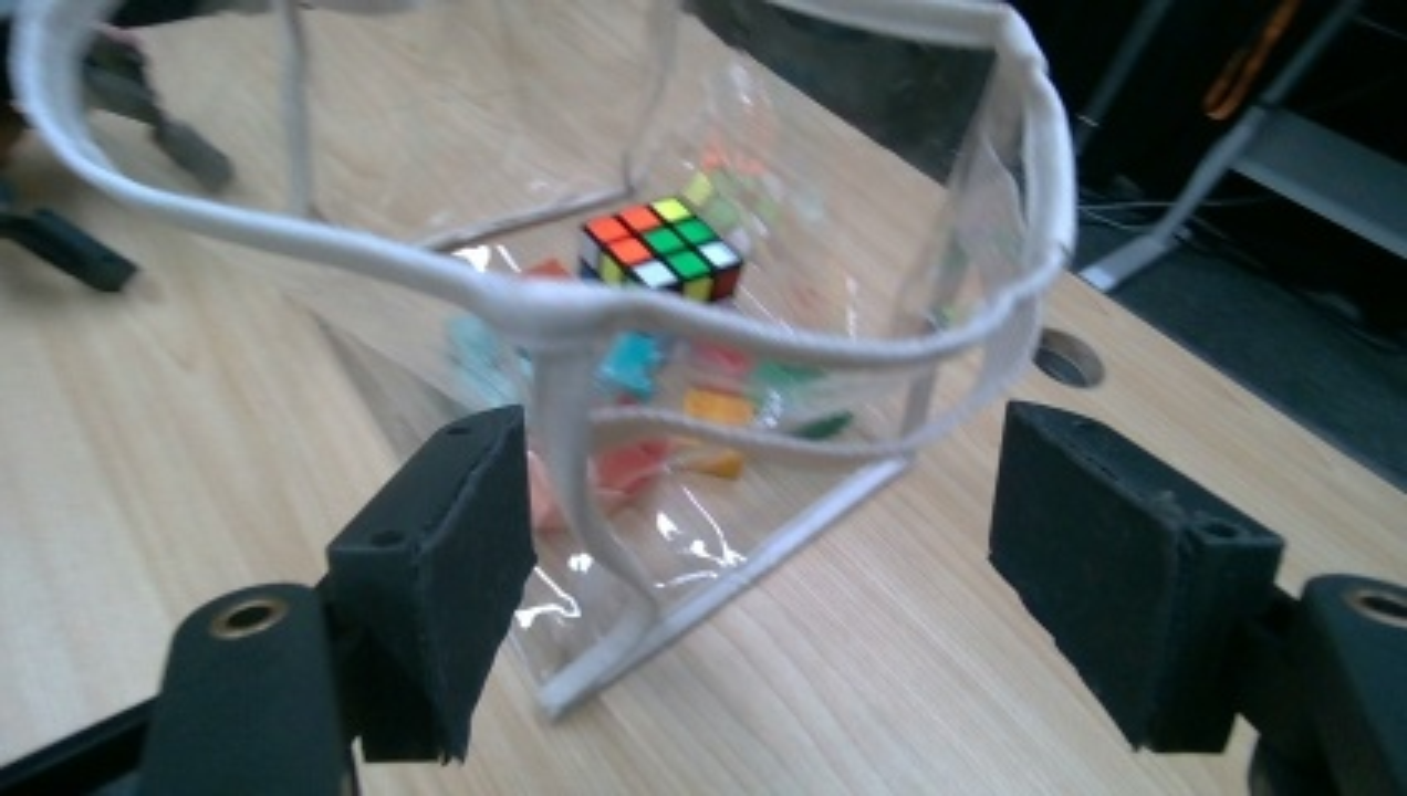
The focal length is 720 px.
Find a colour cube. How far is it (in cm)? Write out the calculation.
Position in the image: (652, 247)
Edges: (582, 230), (742, 260)
Size in pixels = √((742 − 582)² + (260 − 230)²) = 163 px
Actual size ≈ 7.5 cm
Depth = focal length × actual size ÷ size in pixels = 720 × 7.5 ÷ 163 = 33.1 cm
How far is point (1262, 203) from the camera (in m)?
1.75
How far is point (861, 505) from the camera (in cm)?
32.7
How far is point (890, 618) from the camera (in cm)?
29.2
